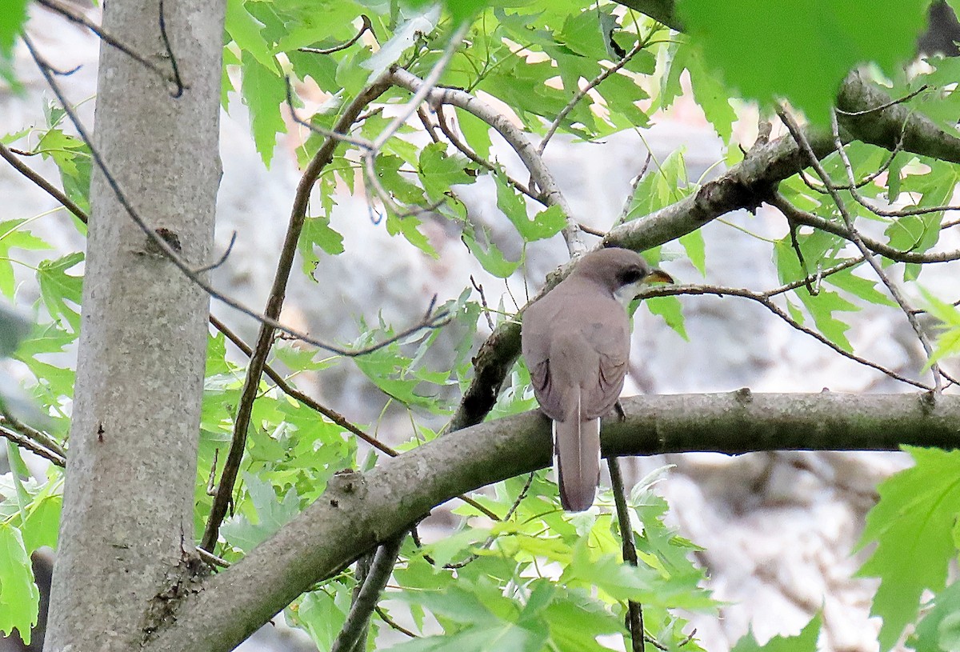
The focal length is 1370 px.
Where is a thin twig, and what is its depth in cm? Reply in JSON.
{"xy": [273, 314], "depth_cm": 123.7}
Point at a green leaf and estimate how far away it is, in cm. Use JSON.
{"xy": [263, 104], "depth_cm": 143.0}
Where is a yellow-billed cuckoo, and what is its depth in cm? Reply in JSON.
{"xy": [582, 359], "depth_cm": 138.3}
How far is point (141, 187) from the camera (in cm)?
108.5
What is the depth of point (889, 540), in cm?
95.9
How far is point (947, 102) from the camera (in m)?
1.172
